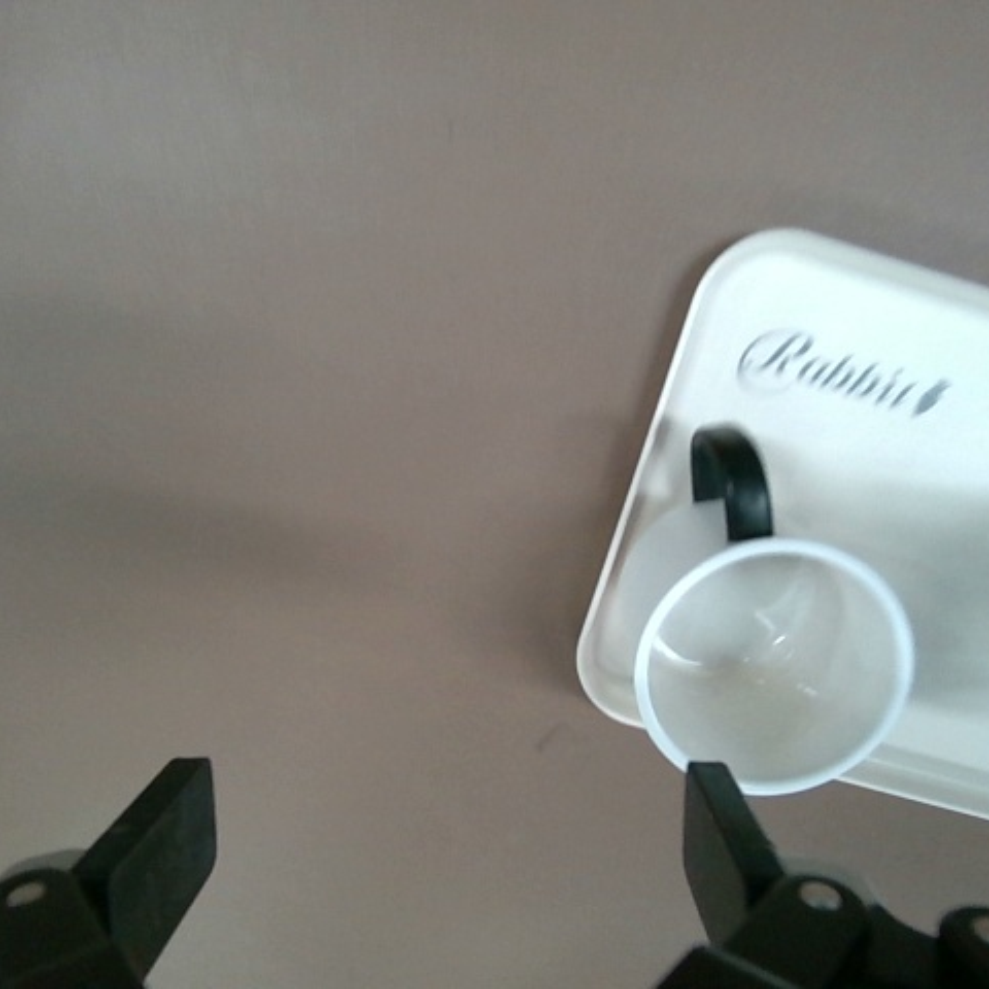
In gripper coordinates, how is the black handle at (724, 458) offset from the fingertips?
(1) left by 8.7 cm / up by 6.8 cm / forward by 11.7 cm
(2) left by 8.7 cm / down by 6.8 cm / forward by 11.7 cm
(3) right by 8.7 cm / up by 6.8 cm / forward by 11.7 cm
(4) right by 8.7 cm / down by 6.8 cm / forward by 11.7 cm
(3)
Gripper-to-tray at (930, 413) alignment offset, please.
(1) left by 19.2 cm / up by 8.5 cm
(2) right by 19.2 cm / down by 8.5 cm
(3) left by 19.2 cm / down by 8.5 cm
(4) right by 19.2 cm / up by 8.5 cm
(4)
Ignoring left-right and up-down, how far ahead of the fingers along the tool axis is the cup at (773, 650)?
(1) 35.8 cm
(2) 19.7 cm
(2)
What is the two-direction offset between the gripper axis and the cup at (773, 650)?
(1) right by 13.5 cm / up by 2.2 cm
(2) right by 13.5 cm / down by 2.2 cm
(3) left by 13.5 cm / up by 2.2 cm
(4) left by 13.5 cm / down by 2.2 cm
(2)
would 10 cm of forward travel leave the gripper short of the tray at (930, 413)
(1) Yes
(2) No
(1)
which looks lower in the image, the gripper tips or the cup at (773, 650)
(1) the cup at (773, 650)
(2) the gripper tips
(2)
